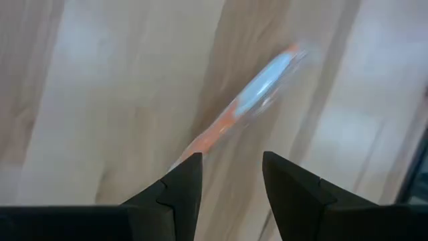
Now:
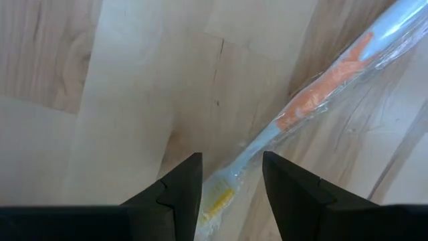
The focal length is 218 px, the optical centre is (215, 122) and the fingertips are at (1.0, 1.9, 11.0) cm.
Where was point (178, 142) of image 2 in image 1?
[108, 182]
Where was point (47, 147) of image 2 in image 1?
out of view
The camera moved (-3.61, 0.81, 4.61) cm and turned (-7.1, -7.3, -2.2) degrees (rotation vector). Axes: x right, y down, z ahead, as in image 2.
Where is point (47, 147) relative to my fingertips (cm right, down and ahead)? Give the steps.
Match in image 1: out of view, so can't triangulate
Depth by eye ≈ 10.1 cm
Right of the camera = (x - centre x) · depth / focal length = (47 - 215) · 10.1 / 218 = -7.8 cm
Down from the camera = (y - centre y) · depth / focal length = (147 - 122) · 10.1 / 218 = 1.2 cm
Offset = (right, down, depth) - fingertips = (-7.8, 1.2, 10.1) - (1.0, 1.9, 11.0) = (-8.8, -0.7, -0.9) cm
Between the fingers? no
